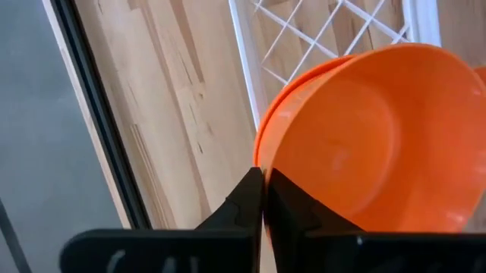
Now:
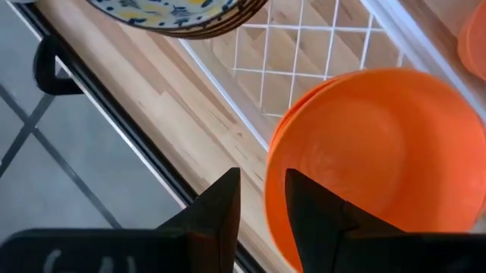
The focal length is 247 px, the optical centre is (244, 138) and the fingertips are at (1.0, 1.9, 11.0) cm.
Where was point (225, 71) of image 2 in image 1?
[246, 3]
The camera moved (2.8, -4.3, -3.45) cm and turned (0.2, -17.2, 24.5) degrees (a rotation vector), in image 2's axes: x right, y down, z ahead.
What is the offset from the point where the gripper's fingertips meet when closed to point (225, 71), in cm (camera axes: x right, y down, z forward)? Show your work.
Same point in image 1: (246, 3)
Lens distortion: small
Without the rotation = (246, 3) rotated by (-0.2, 17.2, -24.5) degrees = (262, -2)
Disparity in y = -2 - 71 = -73 px
Pixels from centre = -2 - 138 = -140 px
Depth = (focal length × move down - pixels from centre × move ahead) / disparity = (247 × (-4.3) - (-140) × (-3.45)) / (-73) = (-1062.1 - 483) / (-73) = -1545.1 / (-73) = 21.2 cm
Right of the camera = (x - centre x) × depth / focal length = (225 - 244) × 21.2 / 247 = -1.6 cm
Down from the camera = (y - centre y) × depth / focal length = (71 - 138) × 21.2 / 247 = -5.8 cm
From the fingertips = (right, down, depth) - fingertips = (-1.6, -5.8, 21.2) - (1.0, 1.9, 11.0) = (-2.6, -7.7, 10.2) cm
Between the fingers? no
